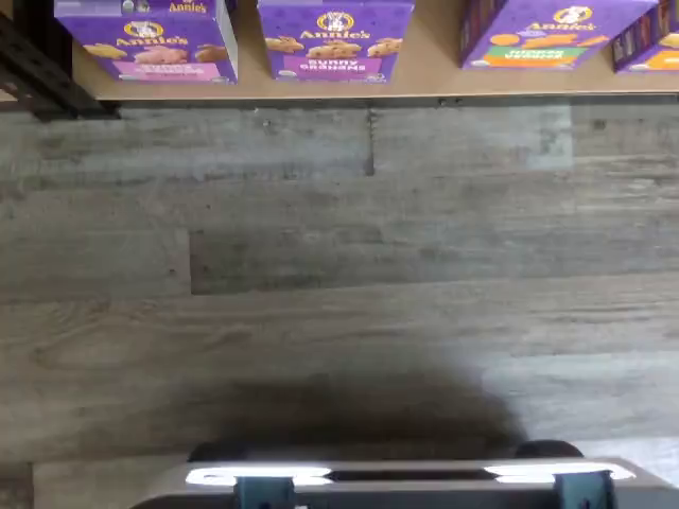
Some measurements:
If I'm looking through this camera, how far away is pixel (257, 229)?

about 32.2 inches

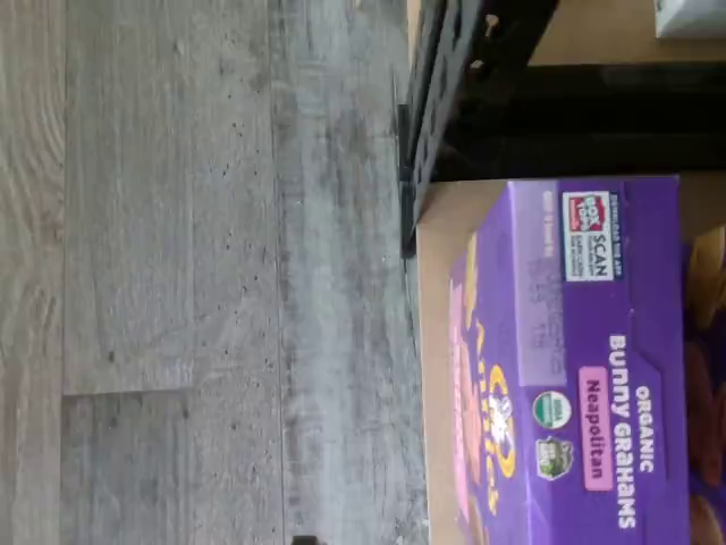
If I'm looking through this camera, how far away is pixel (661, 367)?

about 7.2 inches

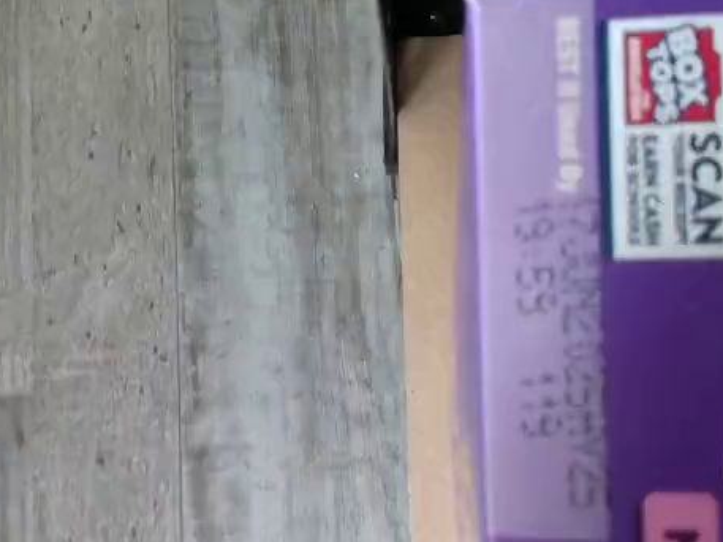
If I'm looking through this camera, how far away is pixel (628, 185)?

about 3.8 inches

